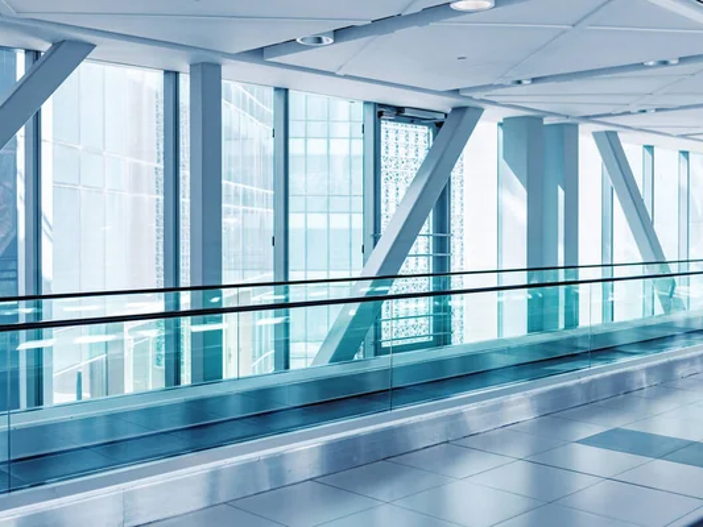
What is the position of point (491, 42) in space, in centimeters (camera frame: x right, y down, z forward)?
(144, -227, 867)

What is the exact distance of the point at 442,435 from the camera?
5741 mm

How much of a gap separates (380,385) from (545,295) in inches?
153

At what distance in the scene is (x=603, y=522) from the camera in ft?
13.7

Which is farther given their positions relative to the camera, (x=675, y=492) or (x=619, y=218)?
(x=619, y=218)

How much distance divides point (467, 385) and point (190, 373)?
7.25ft

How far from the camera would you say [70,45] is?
28.3ft

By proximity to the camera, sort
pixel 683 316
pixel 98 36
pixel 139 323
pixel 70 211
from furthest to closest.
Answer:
1. pixel 70 211
2. pixel 683 316
3. pixel 98 36
4. pixel 139 323

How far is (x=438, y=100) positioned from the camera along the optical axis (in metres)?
12.7

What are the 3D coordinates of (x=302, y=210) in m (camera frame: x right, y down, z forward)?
(-0.76, -0.83, 13.13)

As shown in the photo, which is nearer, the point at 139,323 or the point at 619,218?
the point at 139,323

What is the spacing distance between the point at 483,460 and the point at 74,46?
6026 mm

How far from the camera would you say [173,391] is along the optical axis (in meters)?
5.76

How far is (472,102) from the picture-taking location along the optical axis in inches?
501

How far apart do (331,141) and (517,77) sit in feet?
12.4

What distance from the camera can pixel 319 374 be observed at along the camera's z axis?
248 inches

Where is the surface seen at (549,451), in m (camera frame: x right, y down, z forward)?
(1.30, 1.24, 5.54)

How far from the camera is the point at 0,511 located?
3.74 m

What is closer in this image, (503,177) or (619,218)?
(503,177)

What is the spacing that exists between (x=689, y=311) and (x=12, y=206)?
8.05 metres

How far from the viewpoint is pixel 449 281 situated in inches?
601

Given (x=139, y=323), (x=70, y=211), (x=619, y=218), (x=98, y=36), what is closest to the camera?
(x=139, y=323)

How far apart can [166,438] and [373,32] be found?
470 centimetres
